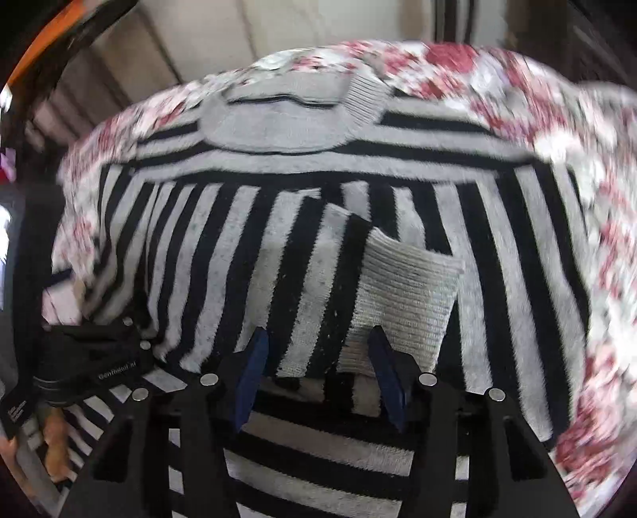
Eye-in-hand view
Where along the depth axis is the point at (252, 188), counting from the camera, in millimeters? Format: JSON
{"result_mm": 160}
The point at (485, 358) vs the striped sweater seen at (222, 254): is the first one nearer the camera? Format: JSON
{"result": true}
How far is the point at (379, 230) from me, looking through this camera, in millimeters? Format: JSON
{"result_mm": 131}
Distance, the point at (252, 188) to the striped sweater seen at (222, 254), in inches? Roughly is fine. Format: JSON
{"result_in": 2}
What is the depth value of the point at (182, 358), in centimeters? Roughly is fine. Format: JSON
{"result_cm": 14}
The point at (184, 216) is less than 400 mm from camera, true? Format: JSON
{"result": true}
